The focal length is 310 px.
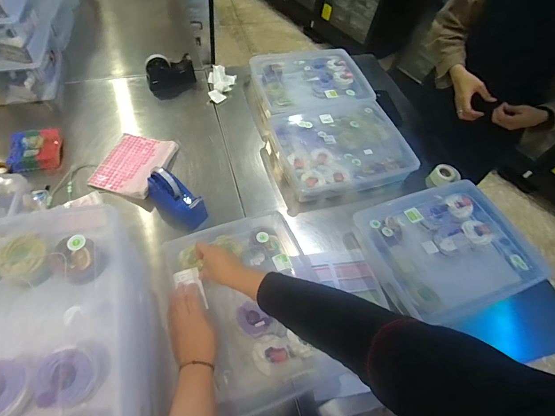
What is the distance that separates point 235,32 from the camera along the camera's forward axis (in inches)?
92.94

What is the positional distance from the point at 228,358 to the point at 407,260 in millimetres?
432

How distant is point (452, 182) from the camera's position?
2.985 feet

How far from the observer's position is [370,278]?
73.9cm

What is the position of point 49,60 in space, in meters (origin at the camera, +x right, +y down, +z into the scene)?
(-0.704, -0.456, 0.900)

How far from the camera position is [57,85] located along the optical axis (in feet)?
3.057

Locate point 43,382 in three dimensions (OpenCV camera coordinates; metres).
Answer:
(-0.279, 0.208, 0.346)

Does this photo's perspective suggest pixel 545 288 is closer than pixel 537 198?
Yes

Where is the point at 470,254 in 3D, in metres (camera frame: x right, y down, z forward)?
(0.440, 0.108, 0.767)

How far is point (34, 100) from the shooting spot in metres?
0.882

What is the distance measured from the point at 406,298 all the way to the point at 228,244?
15.06 inches

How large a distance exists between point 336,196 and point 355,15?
6.000 feet

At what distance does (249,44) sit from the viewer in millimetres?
2393

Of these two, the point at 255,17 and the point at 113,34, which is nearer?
the point at 113,34

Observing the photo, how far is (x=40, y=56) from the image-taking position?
0.841 m

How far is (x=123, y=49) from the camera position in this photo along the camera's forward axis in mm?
2089

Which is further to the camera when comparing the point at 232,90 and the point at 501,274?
the point at 232,90

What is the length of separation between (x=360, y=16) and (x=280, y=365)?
2.270 m

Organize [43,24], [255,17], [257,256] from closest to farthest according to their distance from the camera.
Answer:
[257,256], [43,24], [255,17]

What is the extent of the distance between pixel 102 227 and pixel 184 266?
20.2cm

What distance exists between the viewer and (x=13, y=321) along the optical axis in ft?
1.363

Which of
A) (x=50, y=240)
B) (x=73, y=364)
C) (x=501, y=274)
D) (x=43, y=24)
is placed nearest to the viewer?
(x=73, y=364)

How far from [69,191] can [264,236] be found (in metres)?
0.513
